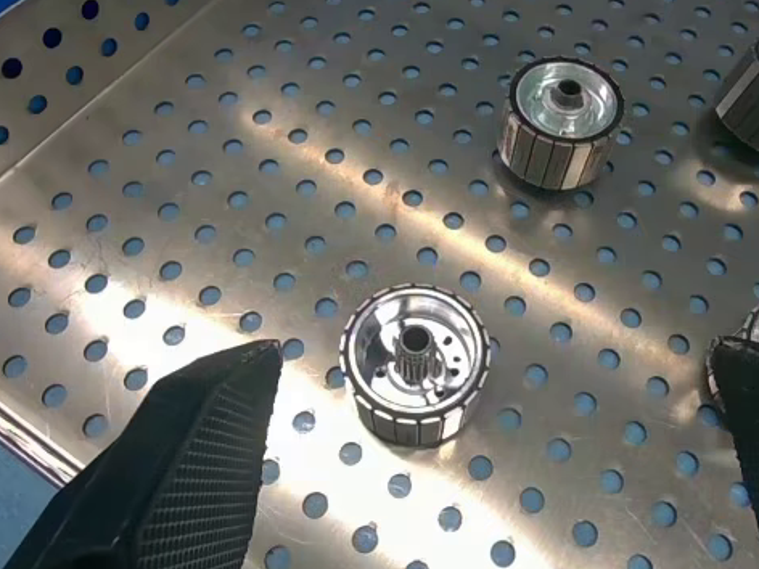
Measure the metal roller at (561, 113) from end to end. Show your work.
True size ~ 4.3 cm
Edges: (538, 185), (579, 61)
Size in the image = sqrt((579 - 538)**2 + (185 - 61)**2) = 131 px
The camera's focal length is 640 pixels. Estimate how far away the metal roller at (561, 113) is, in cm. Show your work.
Depth = focal length * true size / size in the image = 640 * 4.3 / 131 = 21.0 cm
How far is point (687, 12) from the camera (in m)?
0.262
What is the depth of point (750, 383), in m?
0.093
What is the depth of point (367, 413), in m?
0.171
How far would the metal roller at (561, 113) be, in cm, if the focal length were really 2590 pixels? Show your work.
Depth = focal length * true size / size in the image = 2590 * 4.3 / 131 = 85.0 cm
